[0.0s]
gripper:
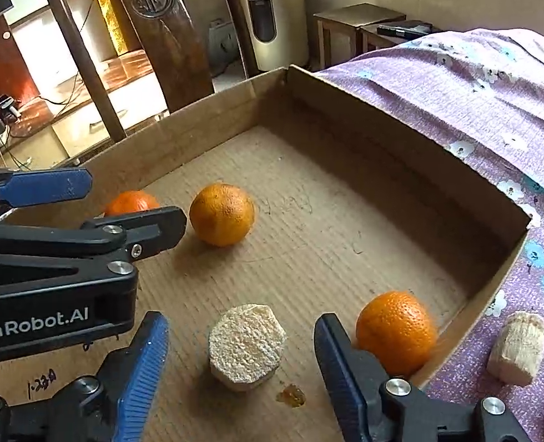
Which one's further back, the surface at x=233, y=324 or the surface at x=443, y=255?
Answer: The surface at x=443, y=255
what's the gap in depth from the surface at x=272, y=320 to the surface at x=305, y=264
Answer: 0.04m
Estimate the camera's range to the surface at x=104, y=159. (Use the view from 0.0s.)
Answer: 0.20m
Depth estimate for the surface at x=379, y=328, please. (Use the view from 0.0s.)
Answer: 0.13m
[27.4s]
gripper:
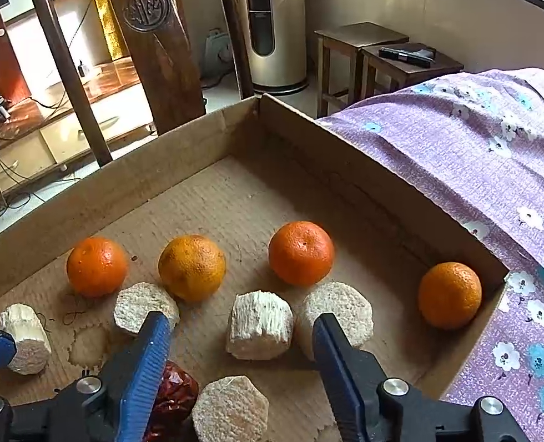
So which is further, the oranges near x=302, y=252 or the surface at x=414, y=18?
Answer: The surface at x=414, y=18
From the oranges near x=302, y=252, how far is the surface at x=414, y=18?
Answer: 1.52m
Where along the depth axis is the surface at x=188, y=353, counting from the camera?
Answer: 0.15m
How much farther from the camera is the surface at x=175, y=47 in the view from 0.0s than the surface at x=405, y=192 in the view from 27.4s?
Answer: 0.45m
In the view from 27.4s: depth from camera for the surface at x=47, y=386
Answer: 0.14m
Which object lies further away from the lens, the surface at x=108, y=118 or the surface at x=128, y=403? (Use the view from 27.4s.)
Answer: The surface at x=108, y=118
